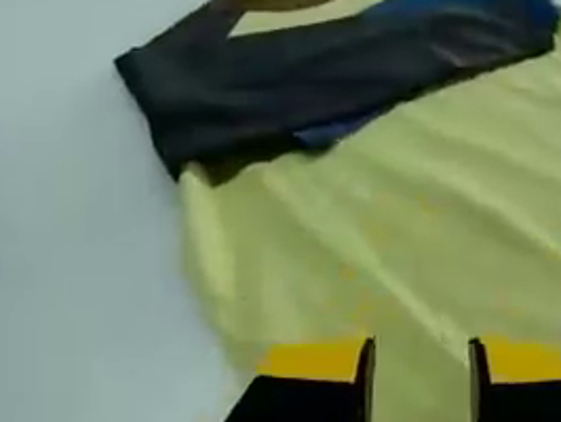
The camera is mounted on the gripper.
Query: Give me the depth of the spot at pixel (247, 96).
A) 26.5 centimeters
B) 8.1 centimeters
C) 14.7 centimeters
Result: A) 26.5 centimeters
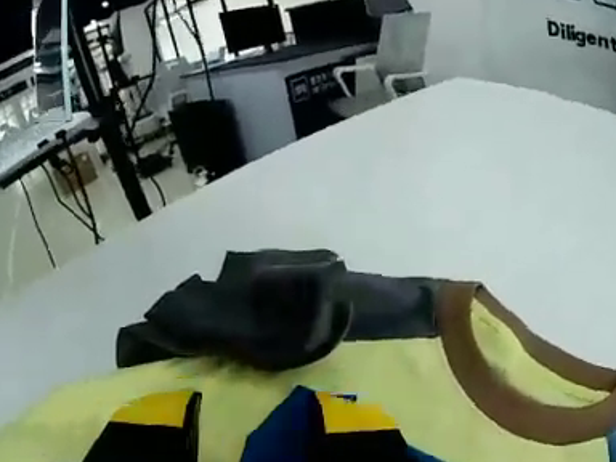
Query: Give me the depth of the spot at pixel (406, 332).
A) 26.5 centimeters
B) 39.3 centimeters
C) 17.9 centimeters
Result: C) 17.9 centimeters
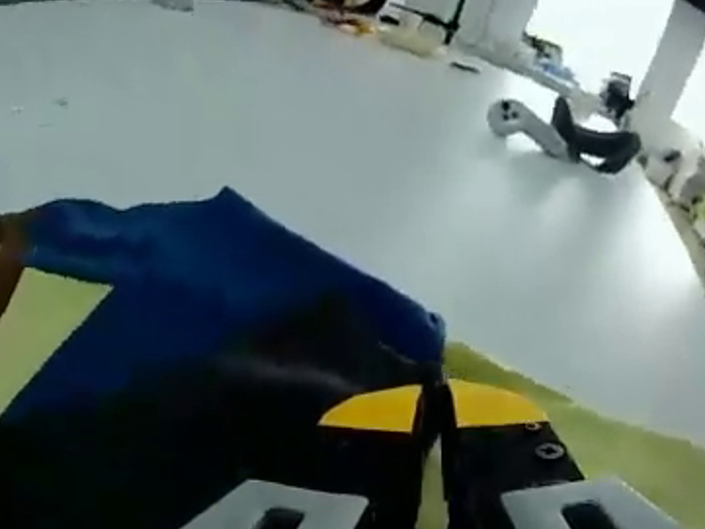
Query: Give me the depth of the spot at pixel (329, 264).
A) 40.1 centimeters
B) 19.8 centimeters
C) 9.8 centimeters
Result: B) 19.8 centimeters
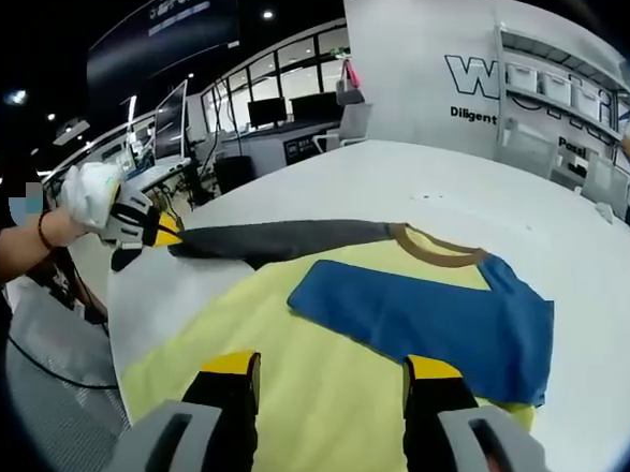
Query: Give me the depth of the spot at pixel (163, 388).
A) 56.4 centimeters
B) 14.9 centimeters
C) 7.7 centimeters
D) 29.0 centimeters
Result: B) 14.9 centimeters
